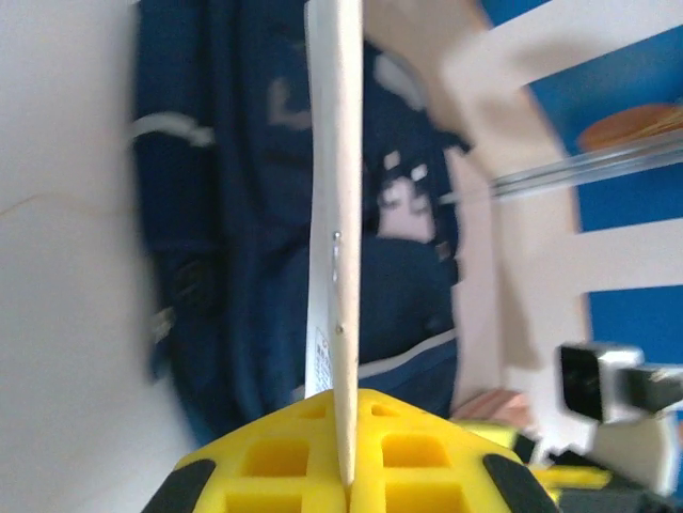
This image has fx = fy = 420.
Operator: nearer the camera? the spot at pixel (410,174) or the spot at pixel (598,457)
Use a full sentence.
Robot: Checking the spot at pixel (410,174) against the spot at pixel (598,457), the one with less depth is the spot at pixel (598,457).
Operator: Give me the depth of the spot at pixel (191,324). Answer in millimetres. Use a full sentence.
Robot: The distance between the lens and the spot at pixel (191,324) is 257mm.
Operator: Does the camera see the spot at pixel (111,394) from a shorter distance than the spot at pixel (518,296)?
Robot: yes
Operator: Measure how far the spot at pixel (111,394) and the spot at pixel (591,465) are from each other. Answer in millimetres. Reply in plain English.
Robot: Straight-line distance, the spot at pixel (111,394) to the spot at pixel (591,465): 272mm.
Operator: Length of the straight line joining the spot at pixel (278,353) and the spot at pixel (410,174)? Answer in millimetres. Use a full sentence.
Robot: The estimated distance from the spot at pixel (410,174) to the spot at pixel (278,353) is 248mm.
